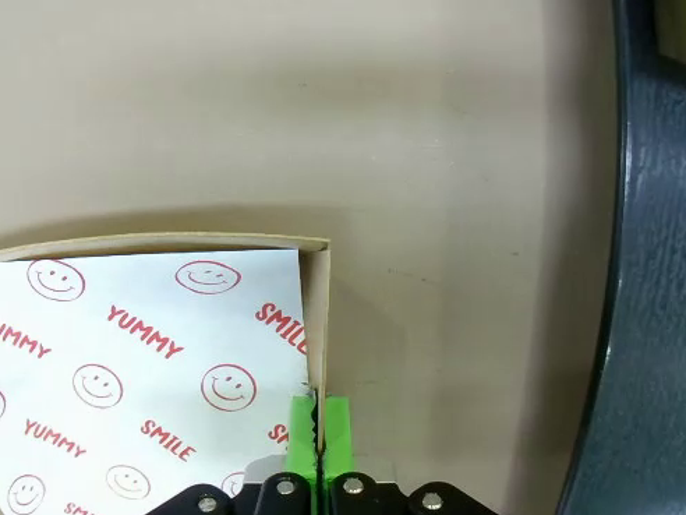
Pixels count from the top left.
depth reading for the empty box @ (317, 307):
14.2 centimeters
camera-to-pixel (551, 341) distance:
15.7 centimeters
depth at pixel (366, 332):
15.4 centimeters
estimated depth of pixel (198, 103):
13.6 centimeters
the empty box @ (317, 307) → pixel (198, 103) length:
6.8 centimeters
